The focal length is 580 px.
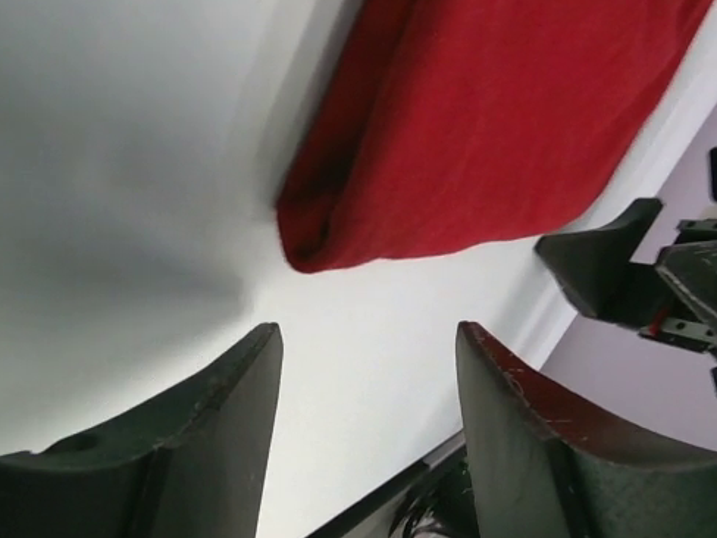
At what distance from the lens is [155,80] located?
95mm

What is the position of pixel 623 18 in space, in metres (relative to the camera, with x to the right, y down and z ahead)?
(0.093, -0.088, 0.198)

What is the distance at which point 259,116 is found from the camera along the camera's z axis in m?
0.117

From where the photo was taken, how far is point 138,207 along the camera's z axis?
0.107m

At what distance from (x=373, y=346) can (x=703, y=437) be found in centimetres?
69.1

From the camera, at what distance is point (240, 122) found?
0.114 metres

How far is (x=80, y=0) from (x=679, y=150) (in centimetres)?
72.8

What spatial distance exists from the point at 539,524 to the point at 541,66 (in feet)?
0.471

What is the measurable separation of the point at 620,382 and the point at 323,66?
2.571ft

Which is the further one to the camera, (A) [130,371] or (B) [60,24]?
(A) [130,371]

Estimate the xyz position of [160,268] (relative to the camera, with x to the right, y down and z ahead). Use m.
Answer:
(-0.041, 0.000, 0.120)

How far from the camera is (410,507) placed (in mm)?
509

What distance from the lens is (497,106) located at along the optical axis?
0.547 feet

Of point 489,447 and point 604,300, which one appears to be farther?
point 604,300

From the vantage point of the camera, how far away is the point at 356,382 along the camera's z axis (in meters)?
0.249

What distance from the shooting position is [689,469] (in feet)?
0.139

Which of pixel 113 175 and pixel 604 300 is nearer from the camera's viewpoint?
pixel 113 175

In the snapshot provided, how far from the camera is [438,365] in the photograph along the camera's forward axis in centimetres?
34.1

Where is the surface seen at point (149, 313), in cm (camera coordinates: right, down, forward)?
(-4.5, 1.0, 12.5)

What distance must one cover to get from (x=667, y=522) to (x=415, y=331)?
8.70 inches

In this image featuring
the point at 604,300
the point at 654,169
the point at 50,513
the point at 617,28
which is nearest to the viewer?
the point at 50,513

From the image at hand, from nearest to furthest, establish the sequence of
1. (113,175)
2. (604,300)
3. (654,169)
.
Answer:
(113,175)
(604,300)
(654,169)

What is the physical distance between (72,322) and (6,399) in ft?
0.060
